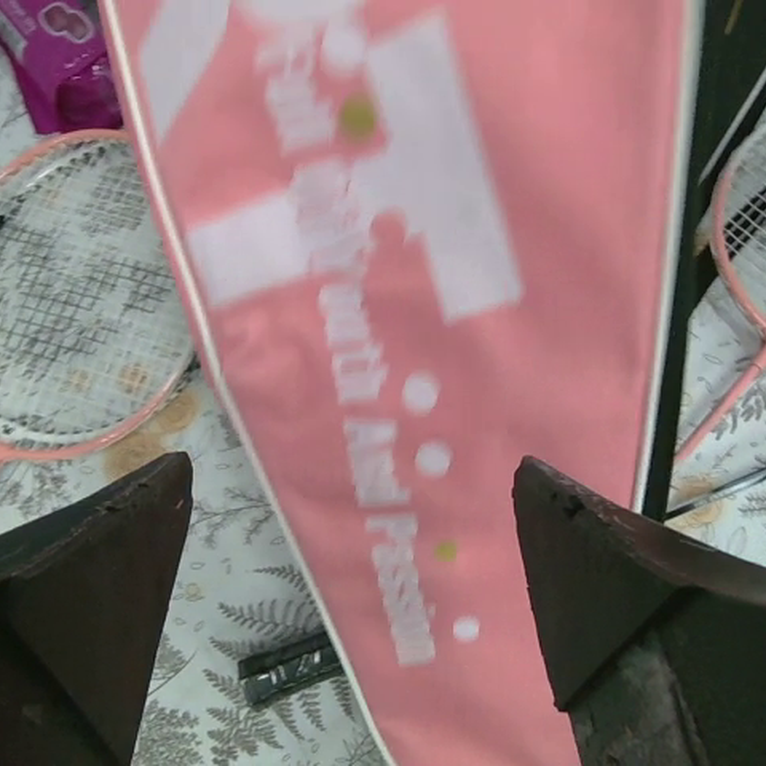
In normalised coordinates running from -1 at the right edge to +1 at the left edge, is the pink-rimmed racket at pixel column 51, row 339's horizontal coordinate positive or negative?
positive
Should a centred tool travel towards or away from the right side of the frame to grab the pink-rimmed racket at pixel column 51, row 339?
away from
